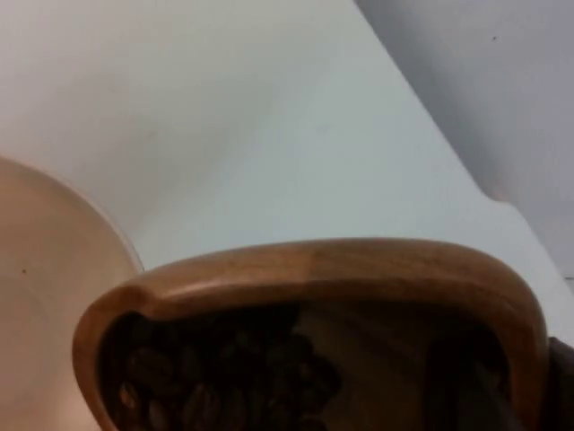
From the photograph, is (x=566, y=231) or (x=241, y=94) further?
(x=566, y=231)

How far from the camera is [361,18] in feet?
1.650

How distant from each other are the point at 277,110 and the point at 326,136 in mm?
51

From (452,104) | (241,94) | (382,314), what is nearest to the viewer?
(382,314)

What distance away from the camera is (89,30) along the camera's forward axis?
37.4 cm

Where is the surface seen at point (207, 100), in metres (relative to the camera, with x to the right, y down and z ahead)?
(-0.059, -0.099, 0.415)

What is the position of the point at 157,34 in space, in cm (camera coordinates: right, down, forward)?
(-9.3, -14.2, 39.8)

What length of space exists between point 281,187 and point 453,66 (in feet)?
0.684

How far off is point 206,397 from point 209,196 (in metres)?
0.293

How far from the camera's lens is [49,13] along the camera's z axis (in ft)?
1.185

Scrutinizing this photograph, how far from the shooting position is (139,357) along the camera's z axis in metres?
0.125

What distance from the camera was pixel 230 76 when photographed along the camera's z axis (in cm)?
42.7

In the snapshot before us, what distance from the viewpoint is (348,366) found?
4.99 inches

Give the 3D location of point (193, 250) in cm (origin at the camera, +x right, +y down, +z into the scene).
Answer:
(-6.8, 1.4, 39.9)

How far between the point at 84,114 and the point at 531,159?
1.333 feet

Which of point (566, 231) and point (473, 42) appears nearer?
point (473, 42)

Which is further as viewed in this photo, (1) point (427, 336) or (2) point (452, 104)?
(2) point (452, 104)

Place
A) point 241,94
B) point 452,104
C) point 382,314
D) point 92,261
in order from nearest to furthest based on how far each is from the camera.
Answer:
point 382,314, point 92,261, point 241,94, point 452,104

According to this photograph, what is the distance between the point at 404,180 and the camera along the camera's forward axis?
51.5cm

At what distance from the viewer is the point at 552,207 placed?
1.838ft

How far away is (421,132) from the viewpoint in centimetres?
53.1

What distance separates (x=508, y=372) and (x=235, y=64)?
1.208ft

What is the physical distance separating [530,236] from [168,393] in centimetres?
56.5
